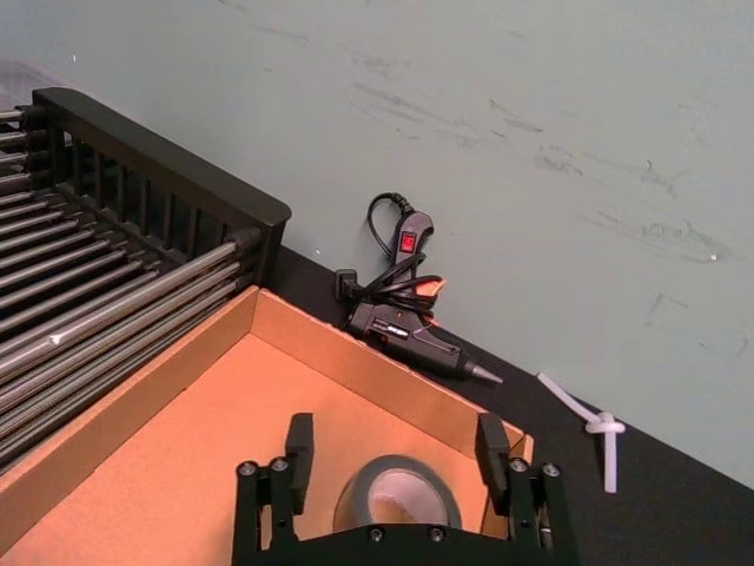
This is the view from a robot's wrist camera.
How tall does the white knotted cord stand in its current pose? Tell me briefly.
Its top is 0.8 inches up.
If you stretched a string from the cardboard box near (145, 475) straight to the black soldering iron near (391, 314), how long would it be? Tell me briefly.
7.4 inches
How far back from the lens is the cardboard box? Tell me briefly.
Maybe 9.0 inches.
